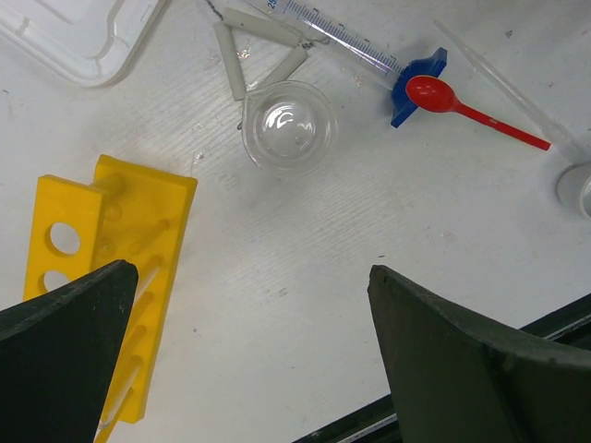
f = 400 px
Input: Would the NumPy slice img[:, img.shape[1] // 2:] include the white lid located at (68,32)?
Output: no
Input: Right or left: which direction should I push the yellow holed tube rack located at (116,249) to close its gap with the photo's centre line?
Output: right
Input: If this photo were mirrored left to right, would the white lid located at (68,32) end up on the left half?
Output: no
